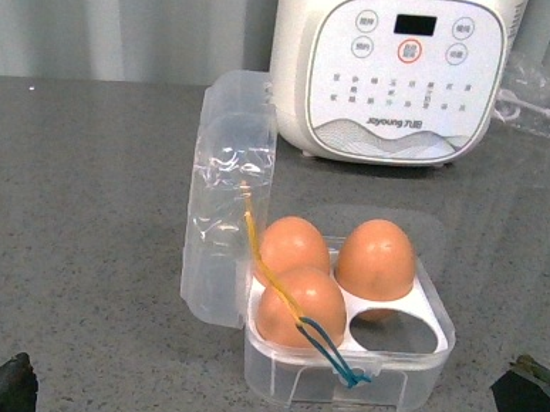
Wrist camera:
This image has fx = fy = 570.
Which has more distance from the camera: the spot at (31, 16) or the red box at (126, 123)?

not found

Find the distance between the box at (343, 384) and the camera.

10 inches

